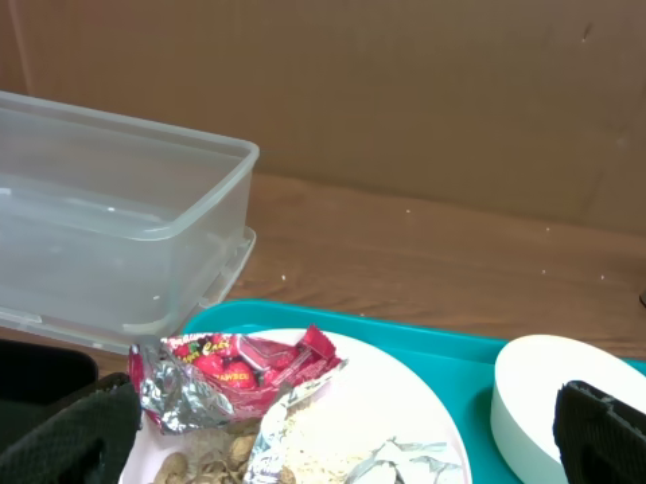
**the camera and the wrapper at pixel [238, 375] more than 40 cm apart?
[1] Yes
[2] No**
[2] No

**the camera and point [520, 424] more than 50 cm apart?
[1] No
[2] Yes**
[1] No

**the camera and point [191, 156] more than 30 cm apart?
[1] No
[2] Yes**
[2] Yes

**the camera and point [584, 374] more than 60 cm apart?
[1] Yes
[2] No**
[2] No

